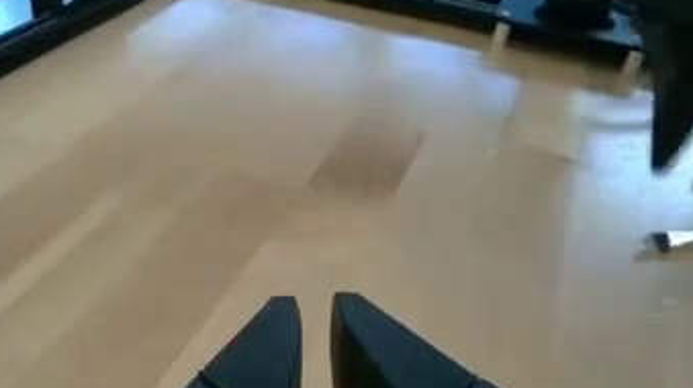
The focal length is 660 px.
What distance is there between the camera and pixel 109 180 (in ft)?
1.20

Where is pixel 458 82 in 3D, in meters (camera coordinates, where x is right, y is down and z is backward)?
(0.084, -0.086, -0.536)

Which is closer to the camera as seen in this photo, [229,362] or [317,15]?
[229,362]

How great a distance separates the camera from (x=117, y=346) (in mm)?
269

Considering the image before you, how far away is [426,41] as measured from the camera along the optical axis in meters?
0.60

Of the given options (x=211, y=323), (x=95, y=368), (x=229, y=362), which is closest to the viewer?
(x=229, y=362)

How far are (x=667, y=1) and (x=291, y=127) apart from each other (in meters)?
0.23

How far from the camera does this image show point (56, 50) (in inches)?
19.62

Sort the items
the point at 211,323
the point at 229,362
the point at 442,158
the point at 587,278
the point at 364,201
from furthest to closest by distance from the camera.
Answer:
the point at 442,158 → the point at 364,201 → the point at 587,278 → the point at 211,323 → the point at 229,362

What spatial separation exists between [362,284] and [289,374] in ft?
0.83

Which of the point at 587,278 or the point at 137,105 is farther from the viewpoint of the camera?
the point at 137,105

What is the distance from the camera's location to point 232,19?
0.59 meters

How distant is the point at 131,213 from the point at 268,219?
74 millimetres

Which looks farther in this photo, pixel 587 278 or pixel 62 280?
pixel 587 278

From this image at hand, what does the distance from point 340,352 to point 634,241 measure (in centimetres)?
33.0

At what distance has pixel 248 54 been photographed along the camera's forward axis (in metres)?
0.54

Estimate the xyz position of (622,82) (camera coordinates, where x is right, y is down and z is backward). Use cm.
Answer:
(21.7, -8.9, -57.2)

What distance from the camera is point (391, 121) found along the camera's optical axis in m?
0.47

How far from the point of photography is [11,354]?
255mm

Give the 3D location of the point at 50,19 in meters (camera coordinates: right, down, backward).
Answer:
(-0.237, -0.141, -0.504)

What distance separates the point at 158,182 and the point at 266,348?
30.6 centimetres

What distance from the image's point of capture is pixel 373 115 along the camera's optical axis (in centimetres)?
47.3

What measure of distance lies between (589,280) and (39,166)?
1.002 feet
